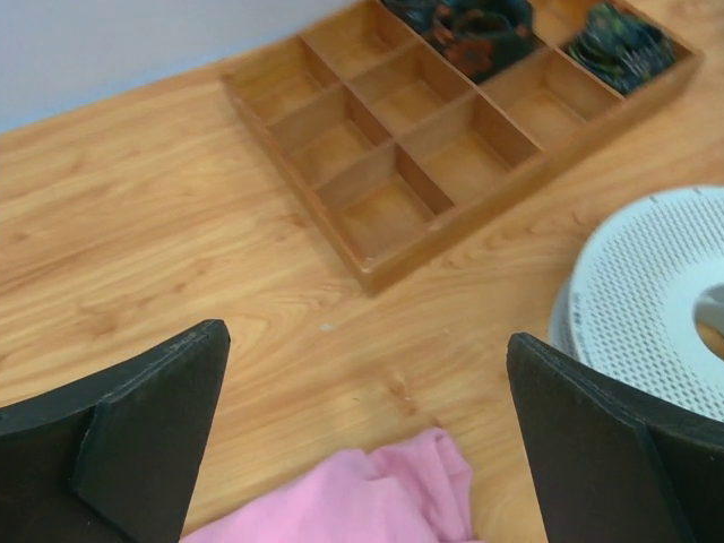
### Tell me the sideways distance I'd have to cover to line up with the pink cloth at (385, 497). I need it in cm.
That's 1.1 cm right.

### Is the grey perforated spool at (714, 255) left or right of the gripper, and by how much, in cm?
Estimate: 21.8 cm right.

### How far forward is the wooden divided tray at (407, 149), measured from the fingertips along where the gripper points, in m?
Around 0.259 m forward.

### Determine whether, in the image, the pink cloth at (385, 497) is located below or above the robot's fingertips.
In the image, the pink cloth at (385, 497) is below the robot's fingertips.

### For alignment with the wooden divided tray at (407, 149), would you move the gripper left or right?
Pretty sure it's right.

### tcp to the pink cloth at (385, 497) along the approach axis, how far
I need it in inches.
0.2 in more.

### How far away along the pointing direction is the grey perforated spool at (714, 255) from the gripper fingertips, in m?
0.130 m or so.

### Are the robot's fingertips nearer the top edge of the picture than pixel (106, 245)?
No.

